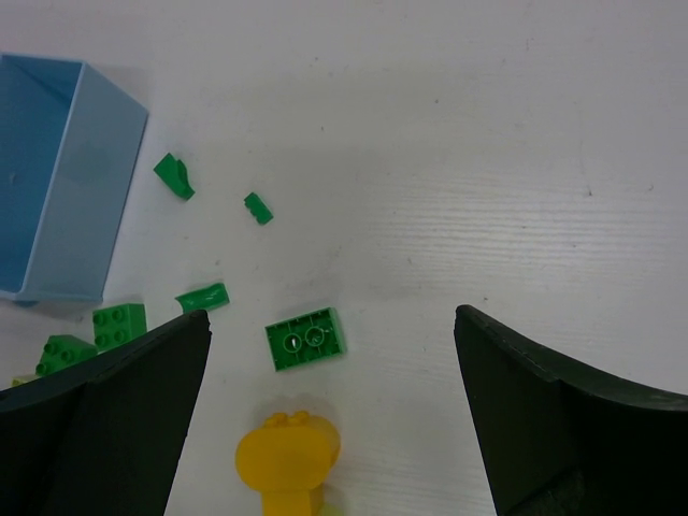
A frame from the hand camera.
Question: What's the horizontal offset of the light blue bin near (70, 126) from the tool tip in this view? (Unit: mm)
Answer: left 178

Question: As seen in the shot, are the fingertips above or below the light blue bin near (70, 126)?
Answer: below

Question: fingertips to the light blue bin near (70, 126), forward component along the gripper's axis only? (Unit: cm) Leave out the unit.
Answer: 16.9

